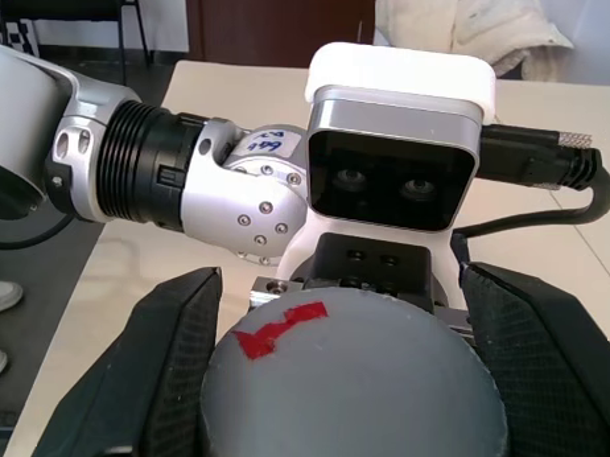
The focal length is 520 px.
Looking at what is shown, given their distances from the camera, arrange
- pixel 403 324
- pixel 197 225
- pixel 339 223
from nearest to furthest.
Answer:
pixel 403 324
pixel 339 223
pixel 197 225

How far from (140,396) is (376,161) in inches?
3.43

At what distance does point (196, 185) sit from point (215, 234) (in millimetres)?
24

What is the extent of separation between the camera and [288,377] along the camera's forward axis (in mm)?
79

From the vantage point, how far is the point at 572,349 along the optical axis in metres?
0.068

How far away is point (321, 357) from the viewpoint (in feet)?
0.270

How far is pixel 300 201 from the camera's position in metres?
0.214

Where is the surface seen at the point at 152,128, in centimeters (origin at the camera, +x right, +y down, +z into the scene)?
(-6.5, -4.3, 22.4)

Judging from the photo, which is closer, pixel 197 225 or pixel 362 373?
pixel 362 373

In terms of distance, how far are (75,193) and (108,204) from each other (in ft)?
0.046

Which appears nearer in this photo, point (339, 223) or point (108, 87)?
point (339, 223)

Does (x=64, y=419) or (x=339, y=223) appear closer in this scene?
(x=64, y=419)

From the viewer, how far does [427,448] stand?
0.072m

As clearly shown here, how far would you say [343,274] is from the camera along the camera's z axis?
5.90 inches

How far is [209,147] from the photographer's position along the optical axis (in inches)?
8.59

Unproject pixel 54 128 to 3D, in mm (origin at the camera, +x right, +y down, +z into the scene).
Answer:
(-108, -43, 225)

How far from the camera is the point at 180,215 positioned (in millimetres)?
227

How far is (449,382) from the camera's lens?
0.081 m

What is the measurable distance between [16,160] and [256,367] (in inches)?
6.88

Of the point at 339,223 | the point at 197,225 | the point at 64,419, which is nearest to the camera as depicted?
the point at 64,419

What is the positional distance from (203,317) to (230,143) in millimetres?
155

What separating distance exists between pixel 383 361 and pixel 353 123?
0.201ft

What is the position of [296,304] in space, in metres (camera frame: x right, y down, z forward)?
(-0.002, 0.013, 0.092)
